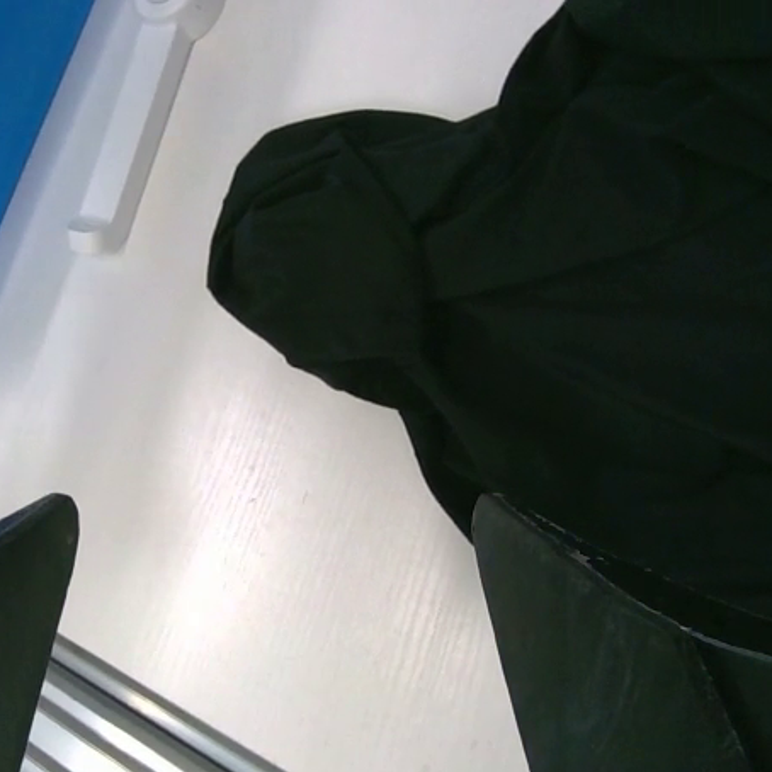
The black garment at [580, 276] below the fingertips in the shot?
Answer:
No.
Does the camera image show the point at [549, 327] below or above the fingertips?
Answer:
In the camera image, the point at [549, 327] is above the fingertips.
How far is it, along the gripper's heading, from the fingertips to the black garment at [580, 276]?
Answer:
The black garment at [580, 276]: 15.4 cm.
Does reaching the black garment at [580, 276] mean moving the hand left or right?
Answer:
For the black garment at [580, 276], it's right.
